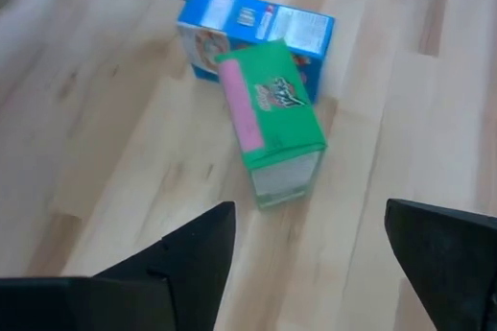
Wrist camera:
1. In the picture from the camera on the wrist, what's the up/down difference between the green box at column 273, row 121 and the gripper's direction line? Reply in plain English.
0.8 in up in the tool frame.
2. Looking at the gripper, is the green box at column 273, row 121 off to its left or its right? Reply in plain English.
It's left for the green box at column 273, row 121.
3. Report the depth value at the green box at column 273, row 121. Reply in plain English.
I'd say 6.4 in.
